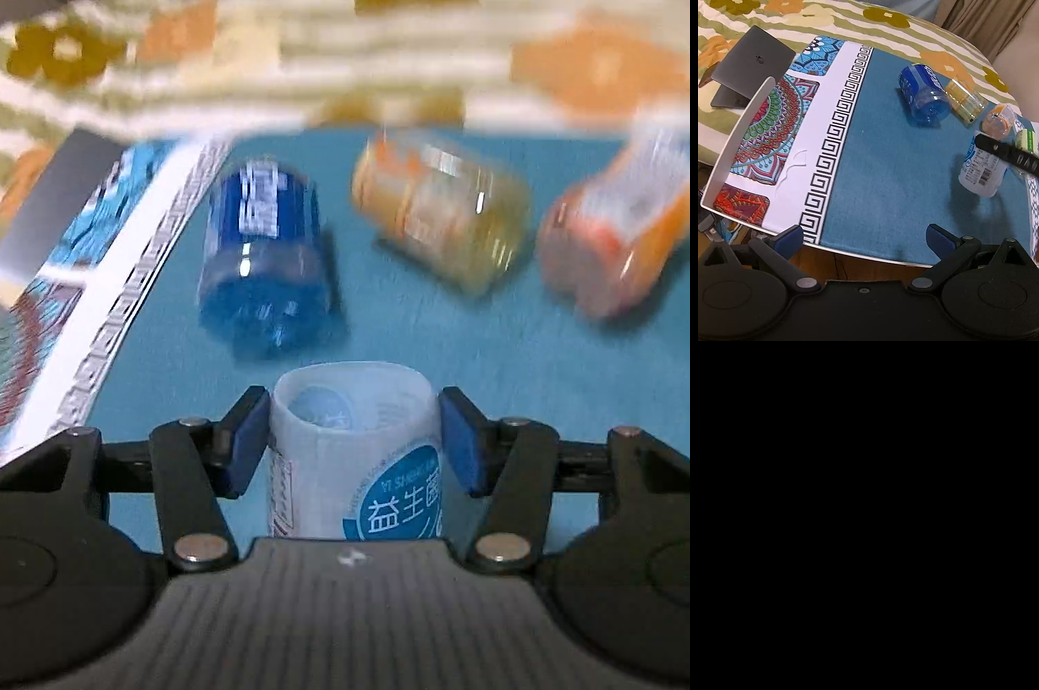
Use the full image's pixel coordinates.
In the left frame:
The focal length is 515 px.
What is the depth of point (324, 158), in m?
0.364
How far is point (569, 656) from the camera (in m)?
0.037
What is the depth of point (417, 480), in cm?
11.5
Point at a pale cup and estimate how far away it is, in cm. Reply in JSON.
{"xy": [358, 438], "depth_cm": 11.0}
